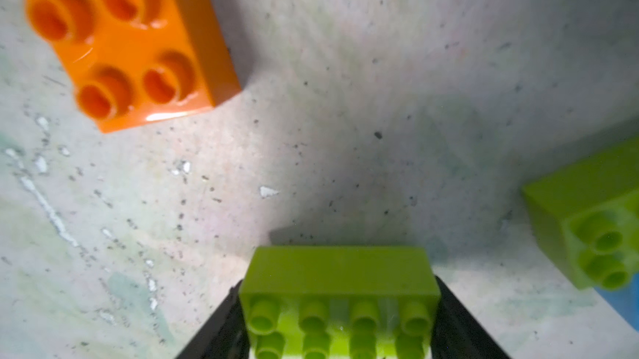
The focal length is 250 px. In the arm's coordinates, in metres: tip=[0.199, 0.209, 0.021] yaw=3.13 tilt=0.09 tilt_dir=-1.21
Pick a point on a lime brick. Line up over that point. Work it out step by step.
Lime brick: pixel (339, 272)
Spot straight below the gripper: (334, 286)
Gap right in the picture ≈ 0.003 m
Gap up in the picture ≈ 0.015 m
Picture right, in the arm's axes = (cos(yaw), sin(yaw)) = (cos(3.13), sin(3.13)) = (-1.000, 0.012)
Picture up, in the arm's axes = (-sin(yaw), cos(yaw)) = (-0.012, -1.000)
Move = gap right · picture right + gap up · picture up = 0.003 · (-1.000, 0.012) + 0.015 · (-0.012, -1.000) = (-0.003, -0.015) m
Goal = tip + move = (0.199, 0.209) + (-0.003, -0.015) = (0.196, 0.194) m
Length of the move = √((-0.003)² + (-0.015)²) = 0.015 m
Lined up before moving (within 0.02 m)? 0.015 < 0.02, so yes
